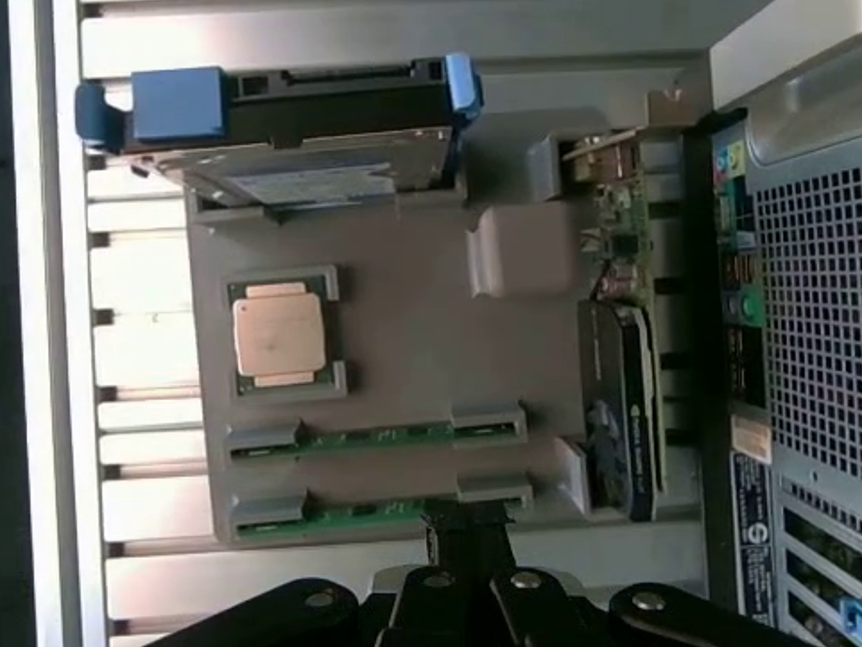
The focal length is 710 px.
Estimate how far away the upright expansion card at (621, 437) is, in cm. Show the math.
True size ≈ 9.0 cm
Opposite edges: (613, 301), (626, 514)
Size in the image = √((626 − 613)² + (514 − 301)²) = 213 px
Distance = focal length × true size ÷ size in the image = 710 × 9.0 ÷ 213 = 30.0 cm
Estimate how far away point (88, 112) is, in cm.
20.0
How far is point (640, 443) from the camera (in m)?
0.288
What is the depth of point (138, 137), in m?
0.205
